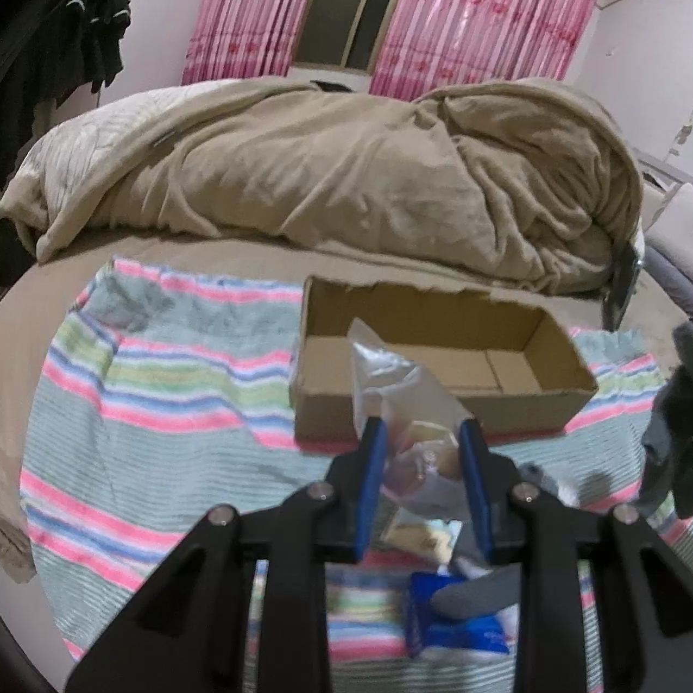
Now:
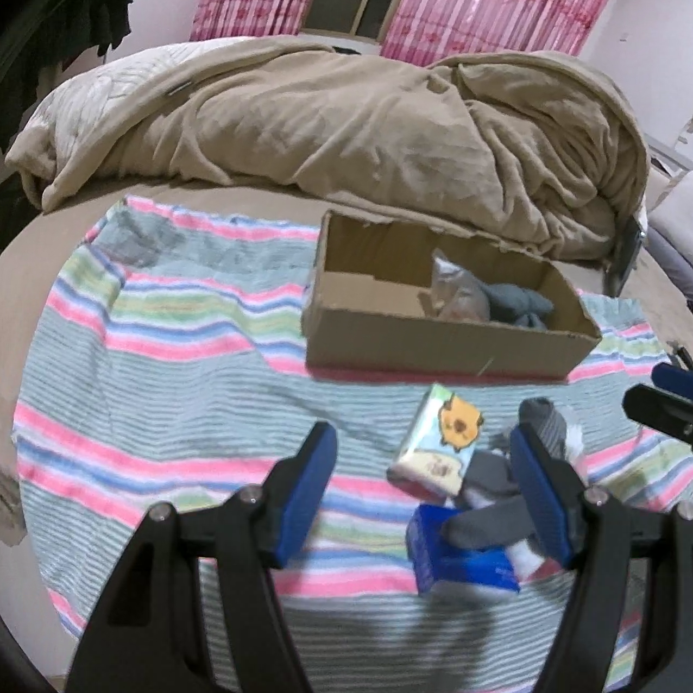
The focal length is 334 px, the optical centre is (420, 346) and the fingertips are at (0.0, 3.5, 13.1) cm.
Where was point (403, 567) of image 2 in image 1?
[394, 635]
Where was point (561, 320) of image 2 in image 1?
[556, 373]
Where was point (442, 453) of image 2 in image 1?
[431, 527]
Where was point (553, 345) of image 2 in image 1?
[547, 403]
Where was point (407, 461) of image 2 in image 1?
[395, 537]
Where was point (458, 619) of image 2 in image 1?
[444, 672]
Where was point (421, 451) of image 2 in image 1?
[409, 526]
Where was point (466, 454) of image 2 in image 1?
[455, 526]
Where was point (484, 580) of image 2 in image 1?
[473, 645]
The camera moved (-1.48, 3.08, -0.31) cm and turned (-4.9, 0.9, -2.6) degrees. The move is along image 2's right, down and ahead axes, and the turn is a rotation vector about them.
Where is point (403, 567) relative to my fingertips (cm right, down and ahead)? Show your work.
Same point in image 1: (394, 635)
Lens distortion: too large to triangulate
Depth: about 14.6 cm
Right of the camera: about -0.9 cm
Down from the camera: about 11.5 cm
Offset = (right, down, depth) - fingertips = (-0.9, 11.5, 14.6) - (0.0, 3.5, 13.1) = (-0.9, 8.0, 1.5) cm
Is that point where the fingertips would close? no
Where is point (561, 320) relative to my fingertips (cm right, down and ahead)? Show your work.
Same point in image 1: (556, 373)
Lens distortion: too large to triangulate
Depth: about 33.7 cm
Right of the camera: about 15.3 cm
Down from the camera: about -2.9 cm
Offset = (right, down, depth) - fingertips = (15.3, -2.9, 33.7) - (0.0, 3.5, 13.1) = (15.3, -6.4, 20.6) cm
Is that point where the fingertips would close? no
